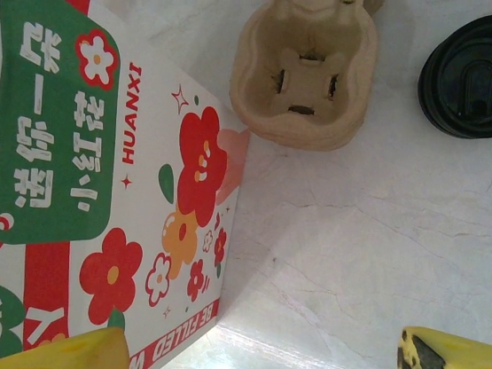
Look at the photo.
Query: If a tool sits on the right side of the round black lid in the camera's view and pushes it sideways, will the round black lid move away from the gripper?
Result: No
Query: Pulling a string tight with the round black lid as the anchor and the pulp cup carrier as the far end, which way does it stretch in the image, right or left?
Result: Left
